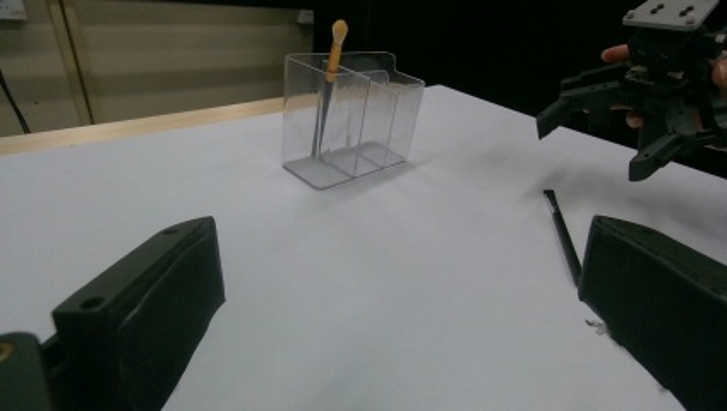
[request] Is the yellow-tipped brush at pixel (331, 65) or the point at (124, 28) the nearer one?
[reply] the yellow-tipped brush at pixel (331, 65)
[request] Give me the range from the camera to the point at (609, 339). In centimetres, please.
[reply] around 22.8cm
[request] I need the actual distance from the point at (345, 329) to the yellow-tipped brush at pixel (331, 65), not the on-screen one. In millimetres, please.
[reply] around 181mm
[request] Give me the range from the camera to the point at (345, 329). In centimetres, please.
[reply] around 20.4cm
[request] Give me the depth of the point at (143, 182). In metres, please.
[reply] around 0.298m
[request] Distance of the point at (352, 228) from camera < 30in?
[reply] yes
